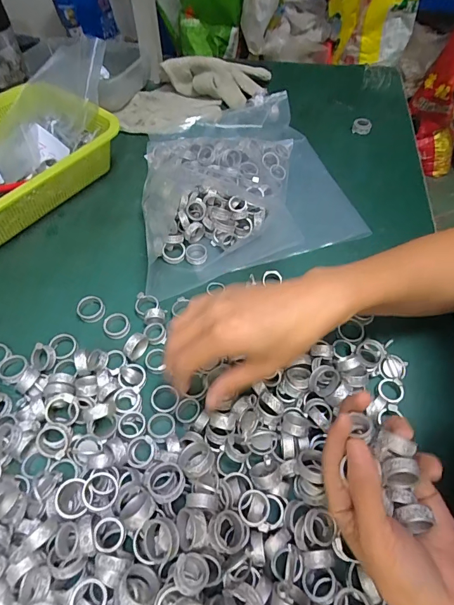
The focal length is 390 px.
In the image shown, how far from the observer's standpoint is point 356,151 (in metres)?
0.58

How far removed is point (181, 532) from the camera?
28.2cm

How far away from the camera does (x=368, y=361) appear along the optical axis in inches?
15.35

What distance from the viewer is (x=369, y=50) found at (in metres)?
1.45

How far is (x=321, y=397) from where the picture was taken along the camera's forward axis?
0.35 metres

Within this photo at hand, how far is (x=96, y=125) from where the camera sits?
1.740 feet

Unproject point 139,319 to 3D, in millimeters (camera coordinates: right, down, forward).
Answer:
(-94, 18, 422)

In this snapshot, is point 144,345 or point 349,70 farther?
point 349,70

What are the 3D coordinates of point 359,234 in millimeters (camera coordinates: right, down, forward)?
(164, -84, 480)

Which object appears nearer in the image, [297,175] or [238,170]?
[238,170]

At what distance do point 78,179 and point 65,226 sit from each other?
68mm

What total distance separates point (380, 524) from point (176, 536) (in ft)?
0.45

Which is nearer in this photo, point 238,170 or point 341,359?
point 341,359

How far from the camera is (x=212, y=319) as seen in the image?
0.27 metres

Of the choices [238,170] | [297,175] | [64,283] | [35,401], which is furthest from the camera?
[297,175]

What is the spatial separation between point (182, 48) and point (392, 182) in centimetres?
140.7

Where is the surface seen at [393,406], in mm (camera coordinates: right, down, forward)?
(151, 94, 356)

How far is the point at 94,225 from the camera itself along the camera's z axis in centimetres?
50.0

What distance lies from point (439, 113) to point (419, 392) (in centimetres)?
160.1

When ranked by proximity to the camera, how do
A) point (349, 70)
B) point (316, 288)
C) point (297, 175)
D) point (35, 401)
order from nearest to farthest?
point (316, 288) → point (35, 401) → point (297, 175) → point (349, 70)

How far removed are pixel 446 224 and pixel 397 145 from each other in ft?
3.75

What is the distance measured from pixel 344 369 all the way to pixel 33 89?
0.57m

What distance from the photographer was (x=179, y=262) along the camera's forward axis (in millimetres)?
464
